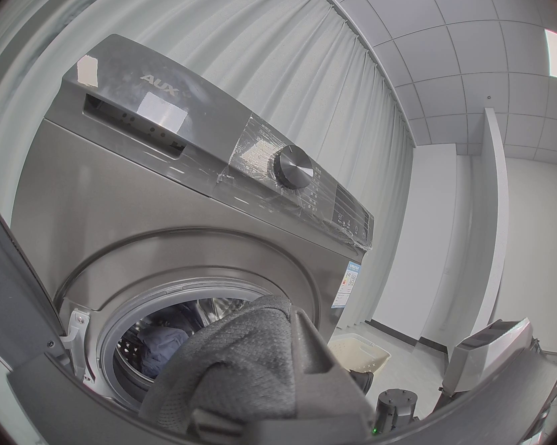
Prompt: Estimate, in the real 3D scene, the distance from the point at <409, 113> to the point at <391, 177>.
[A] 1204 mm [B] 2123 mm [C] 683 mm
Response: [A] 1204 mm

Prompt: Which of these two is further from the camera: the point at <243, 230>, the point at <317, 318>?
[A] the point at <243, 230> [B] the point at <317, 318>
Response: [B] the point at <317, 318>

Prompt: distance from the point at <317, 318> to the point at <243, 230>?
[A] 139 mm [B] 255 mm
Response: [B] 255 mm

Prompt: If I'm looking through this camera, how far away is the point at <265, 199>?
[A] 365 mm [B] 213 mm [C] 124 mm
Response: [B] 213 mm

